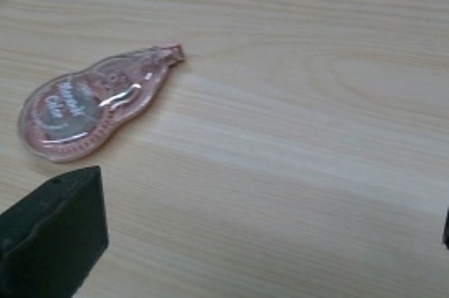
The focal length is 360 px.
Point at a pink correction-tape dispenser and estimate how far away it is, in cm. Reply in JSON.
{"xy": [82, 105], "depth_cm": 17.6}
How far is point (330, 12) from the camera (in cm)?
21.0
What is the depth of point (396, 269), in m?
0.14
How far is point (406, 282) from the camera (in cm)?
13.6
